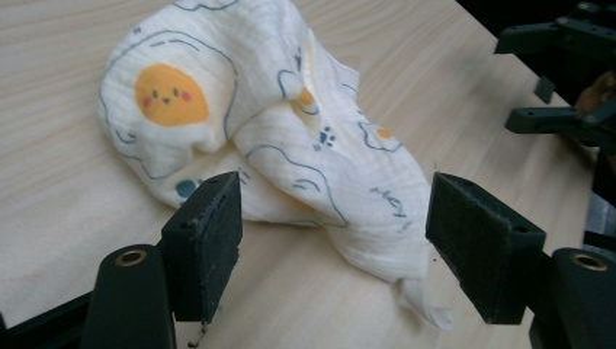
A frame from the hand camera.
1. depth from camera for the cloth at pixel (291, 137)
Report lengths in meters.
0.139
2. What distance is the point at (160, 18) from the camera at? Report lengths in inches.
5.9
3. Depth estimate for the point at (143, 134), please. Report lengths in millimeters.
137
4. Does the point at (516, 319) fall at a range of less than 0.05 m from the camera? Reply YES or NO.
NO
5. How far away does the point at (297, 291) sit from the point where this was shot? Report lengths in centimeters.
15.4
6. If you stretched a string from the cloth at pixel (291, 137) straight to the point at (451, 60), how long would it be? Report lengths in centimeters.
25.1
